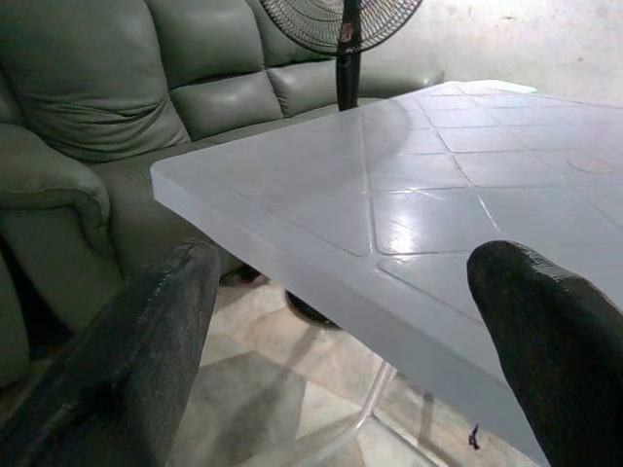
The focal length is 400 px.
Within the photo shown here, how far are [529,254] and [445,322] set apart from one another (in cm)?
15.9

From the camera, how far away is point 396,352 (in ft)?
0.801

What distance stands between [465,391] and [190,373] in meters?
0.178

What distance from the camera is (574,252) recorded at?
0.302 m

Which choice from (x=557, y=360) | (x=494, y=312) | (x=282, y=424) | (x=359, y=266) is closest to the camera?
(x=557, y=360)

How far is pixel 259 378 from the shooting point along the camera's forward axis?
106.0 centimetres

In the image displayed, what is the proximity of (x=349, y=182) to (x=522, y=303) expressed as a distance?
0.350 m

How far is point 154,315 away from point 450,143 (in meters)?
0.536

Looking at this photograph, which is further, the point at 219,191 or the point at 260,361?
the point at 260,361

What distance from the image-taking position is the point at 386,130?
0.599 m

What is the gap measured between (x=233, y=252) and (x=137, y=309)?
30.4cm

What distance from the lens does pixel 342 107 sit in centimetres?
102.9

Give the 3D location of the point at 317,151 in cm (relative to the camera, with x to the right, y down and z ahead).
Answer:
(1.2, -10.3, 51.6)

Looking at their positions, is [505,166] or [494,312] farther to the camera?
[505,166]

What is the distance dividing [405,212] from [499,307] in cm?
27.7

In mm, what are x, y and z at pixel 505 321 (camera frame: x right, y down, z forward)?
(43, 20, 86)

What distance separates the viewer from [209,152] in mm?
516

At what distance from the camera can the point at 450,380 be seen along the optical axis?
0.218 meters

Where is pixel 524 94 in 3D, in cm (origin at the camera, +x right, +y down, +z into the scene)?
(45.1, -28.3, 81.9)

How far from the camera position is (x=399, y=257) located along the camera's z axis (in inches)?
11.66

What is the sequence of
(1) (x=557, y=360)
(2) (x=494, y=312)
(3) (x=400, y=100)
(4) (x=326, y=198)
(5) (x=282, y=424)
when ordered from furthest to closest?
(5) (x=282, y=424), (3) (x=400, y=100), (4) (x=326, y=198), (2) (x=494, y=312), (1) (x=557, y=360)

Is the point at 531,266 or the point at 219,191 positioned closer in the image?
the point at 531,266

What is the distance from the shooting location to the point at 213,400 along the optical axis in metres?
1.005
